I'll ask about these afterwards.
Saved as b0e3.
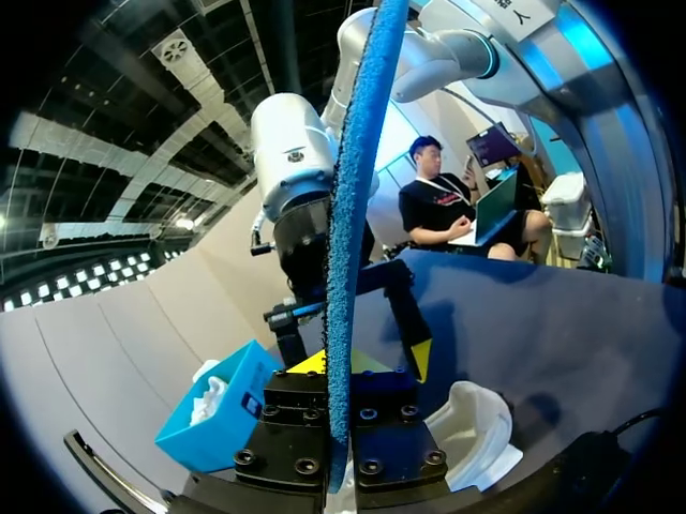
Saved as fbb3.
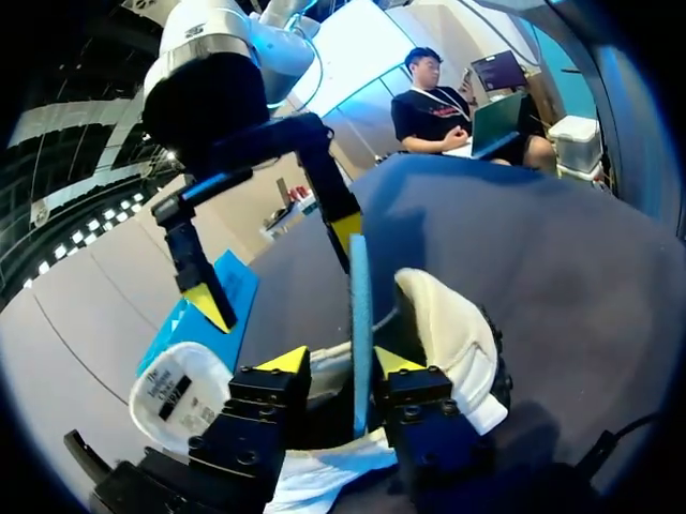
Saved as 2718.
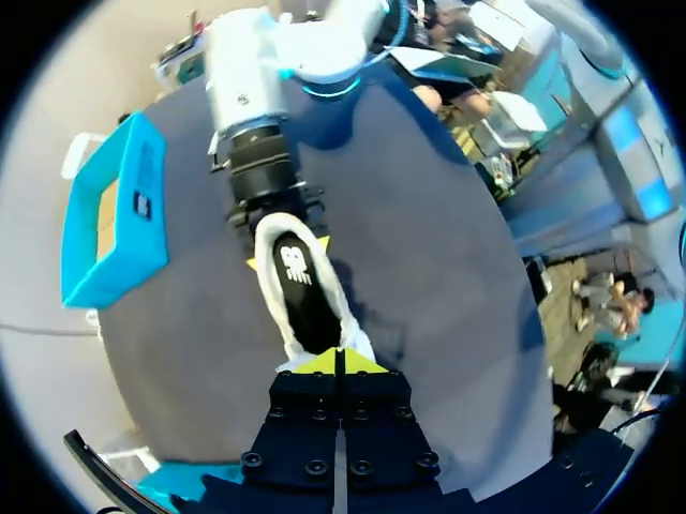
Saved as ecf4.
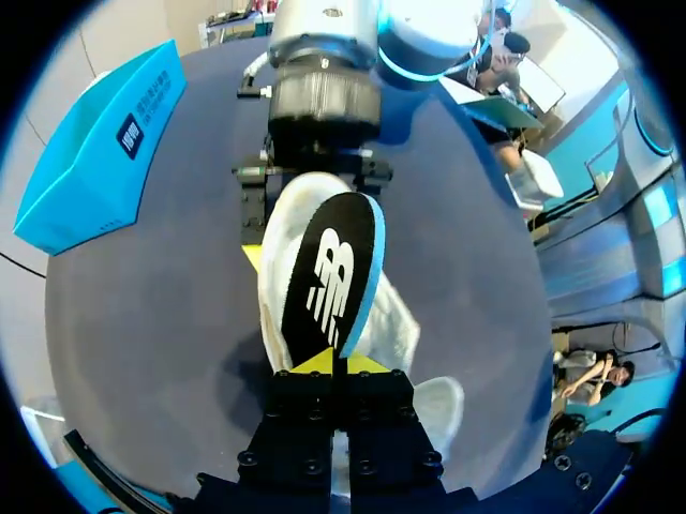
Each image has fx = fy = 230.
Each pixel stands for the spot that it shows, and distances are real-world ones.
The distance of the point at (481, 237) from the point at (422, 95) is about 1 foot.
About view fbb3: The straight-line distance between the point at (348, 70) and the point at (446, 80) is 3 feet.
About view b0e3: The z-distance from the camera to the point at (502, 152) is 5 feet.
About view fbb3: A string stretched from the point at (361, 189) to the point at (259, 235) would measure 7 feet.
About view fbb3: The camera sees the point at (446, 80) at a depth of 4 feet.
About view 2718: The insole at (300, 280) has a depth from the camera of 1 foot.
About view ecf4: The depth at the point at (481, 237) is 1 foot.
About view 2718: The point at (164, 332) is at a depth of 1 foot.
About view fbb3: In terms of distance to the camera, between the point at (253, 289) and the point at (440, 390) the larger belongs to the point at (253, 289).
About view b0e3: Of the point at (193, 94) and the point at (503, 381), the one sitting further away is the point at (193, 94).
